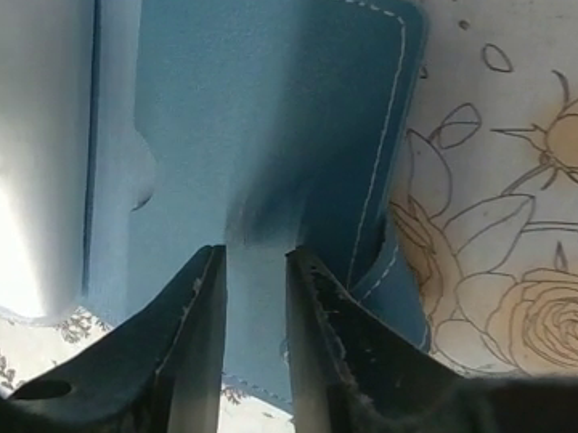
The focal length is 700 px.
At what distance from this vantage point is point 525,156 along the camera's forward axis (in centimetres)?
12.7

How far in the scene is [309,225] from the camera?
14.7 centimetres

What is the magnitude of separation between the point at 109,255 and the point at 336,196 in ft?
0.224

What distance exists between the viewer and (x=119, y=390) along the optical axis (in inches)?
2.96

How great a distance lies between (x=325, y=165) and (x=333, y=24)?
0.028 meters

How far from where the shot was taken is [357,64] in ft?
0.422

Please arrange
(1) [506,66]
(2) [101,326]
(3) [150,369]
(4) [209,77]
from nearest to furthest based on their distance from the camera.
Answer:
(3) [150,369]
(1) [506,66]
(4) [209,77]
(2) [101,326]

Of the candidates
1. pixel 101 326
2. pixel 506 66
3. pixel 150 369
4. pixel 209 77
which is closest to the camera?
pixel 150 369

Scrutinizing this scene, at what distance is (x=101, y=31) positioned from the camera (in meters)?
0.152

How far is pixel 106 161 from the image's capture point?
6.52 inches

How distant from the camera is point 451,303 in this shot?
0.145 meters

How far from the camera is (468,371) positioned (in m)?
0.149

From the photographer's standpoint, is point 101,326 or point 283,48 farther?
point 101,326

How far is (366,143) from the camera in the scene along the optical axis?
134 millimetres

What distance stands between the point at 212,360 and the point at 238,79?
5.6 centimetres

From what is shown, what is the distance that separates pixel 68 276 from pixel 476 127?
11.0 centimetres

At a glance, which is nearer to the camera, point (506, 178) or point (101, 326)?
point (506, 178)

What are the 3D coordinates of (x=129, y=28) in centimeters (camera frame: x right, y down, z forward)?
(-3.5, -4.1, 14.8)

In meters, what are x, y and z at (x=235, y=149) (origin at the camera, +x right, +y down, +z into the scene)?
(-0.012, -0.014, 0.147)

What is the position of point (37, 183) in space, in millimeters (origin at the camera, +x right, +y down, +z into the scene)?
(-59, -8, 159)

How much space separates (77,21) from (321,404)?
0.335ft

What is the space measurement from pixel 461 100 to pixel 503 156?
1.3 cm

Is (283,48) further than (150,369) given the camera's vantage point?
Yes
